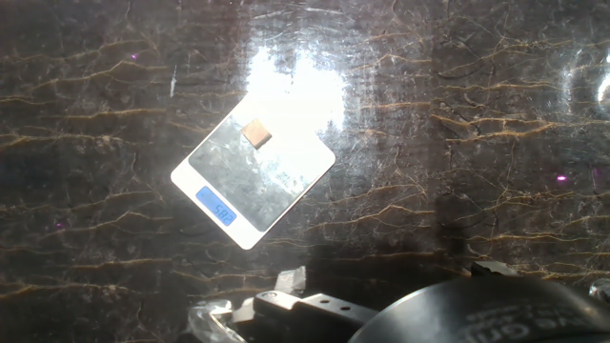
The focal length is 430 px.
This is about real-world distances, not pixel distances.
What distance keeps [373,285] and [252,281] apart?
0.392ft

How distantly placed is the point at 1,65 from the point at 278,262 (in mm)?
334

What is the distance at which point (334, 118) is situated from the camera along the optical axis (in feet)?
1.383

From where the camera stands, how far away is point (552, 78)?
1.376ft

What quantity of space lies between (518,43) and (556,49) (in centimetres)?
3.7

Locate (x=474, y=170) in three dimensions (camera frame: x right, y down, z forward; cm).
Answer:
(15.9, -0.4, 42.2)

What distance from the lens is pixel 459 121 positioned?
1.382 feet

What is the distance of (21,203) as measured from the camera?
42.6 centimetres

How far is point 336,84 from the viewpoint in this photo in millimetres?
421

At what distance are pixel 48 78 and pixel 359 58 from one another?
30.4cm

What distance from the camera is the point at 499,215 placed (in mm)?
423

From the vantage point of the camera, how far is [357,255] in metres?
0.425

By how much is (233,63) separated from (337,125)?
11.8 cm

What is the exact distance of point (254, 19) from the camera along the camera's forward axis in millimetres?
419

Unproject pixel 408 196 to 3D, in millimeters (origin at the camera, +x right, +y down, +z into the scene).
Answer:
(95, 22, 423)

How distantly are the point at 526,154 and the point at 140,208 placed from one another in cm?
38.1

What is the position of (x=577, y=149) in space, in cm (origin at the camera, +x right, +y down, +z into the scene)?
(25.8, -2.5, 42.1)

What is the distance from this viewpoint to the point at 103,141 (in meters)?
0.424
